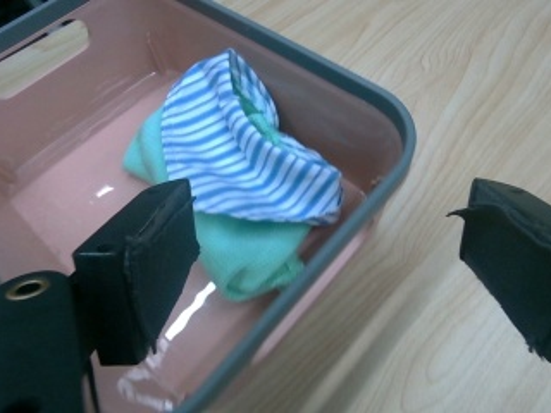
[INFO] direct distance the mint-green cloth at (252,250)–the striped cloth at (240,150): 0.06 metres
[INFO] the spot at pixel (128,351) vs the striped cloth at (240,150) nearer: The spot at pixel (128,351)
[INFO] camera-to-mint-green cloth at (252,250) distance: 0.21 metres
[INFO] the spot at pixel (448,346) z distance from camera: 0.21 metres
[INFO] depth reading for the spot at pixel (216,174): 0.22 metres
[INFO] camera-to-spot at pixel (224,152) distance: 0.23 metres
